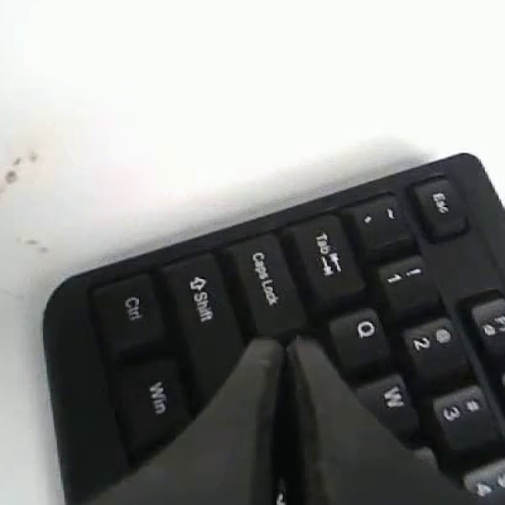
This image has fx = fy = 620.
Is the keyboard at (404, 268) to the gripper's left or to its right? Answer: It's right for the keyboard at (404, 268).
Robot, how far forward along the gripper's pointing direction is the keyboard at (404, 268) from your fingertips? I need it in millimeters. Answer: Around 63 mm forward.
